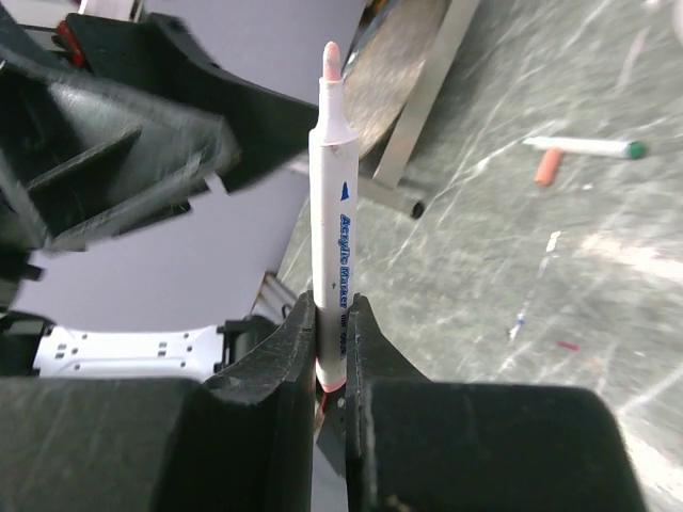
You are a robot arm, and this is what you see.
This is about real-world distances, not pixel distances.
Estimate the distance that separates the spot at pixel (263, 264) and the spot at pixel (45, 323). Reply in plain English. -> In the real scene, the spot at pixel (263, 264) and the spot at pixel (45, 323) are separated by 398 millimetres, point to point.
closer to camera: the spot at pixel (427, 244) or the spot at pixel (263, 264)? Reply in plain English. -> The nearer to the camera, of the spot at pixel (427, 244) and the spot at pixel (263, 264), is the spot at pixel (427, 244).
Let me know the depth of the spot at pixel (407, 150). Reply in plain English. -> The spot at pixel (407, 150) is at a depth of 467 millimetres.
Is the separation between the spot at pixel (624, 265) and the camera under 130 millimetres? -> no
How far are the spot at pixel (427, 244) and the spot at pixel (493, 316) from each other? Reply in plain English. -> Straight-line distance, the spot at pixel (427, 244) to the spot at pixel (493, 316): 126 millimetres.
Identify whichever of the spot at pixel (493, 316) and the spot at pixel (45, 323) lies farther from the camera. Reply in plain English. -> Of the two, the spot at pixel (493, 316) and the spot at pixel (45, 323), the farther is the spot at pixel (45, 323).
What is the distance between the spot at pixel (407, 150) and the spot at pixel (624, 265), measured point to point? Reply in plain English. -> The distance from the spot at pixel (407, 150) to the spot at pixel (624, 265) is 246 millimetres.
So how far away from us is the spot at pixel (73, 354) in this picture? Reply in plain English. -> The camera depth at the spot at pixel (73, 354) is 452 millimetres.
